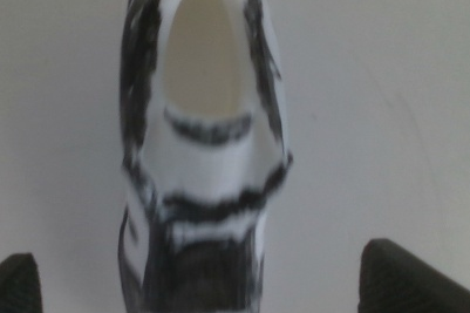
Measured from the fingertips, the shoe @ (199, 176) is 0.048 m away.
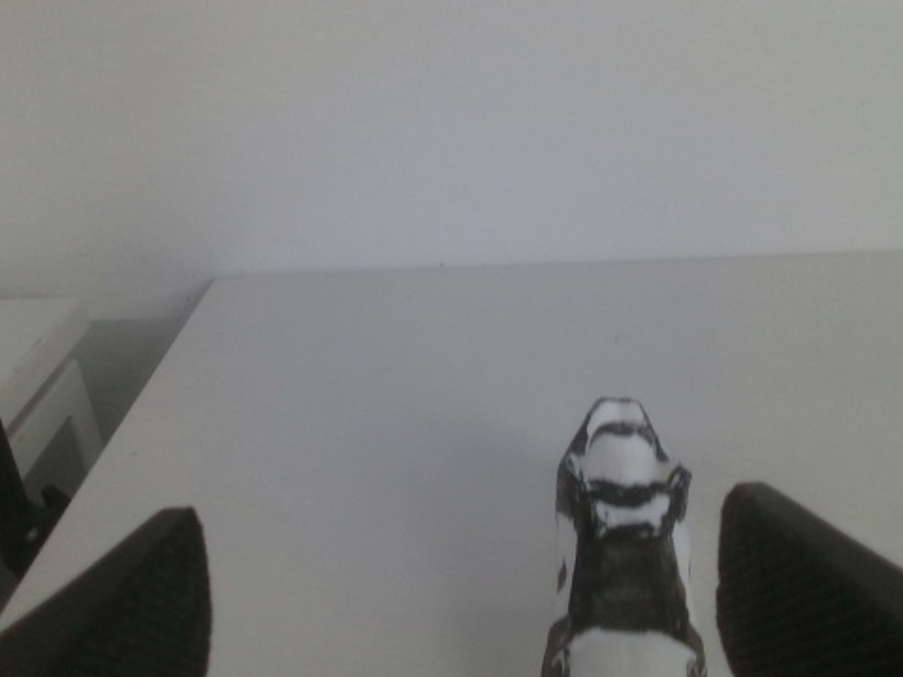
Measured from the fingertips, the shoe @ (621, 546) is 0.183 m away.
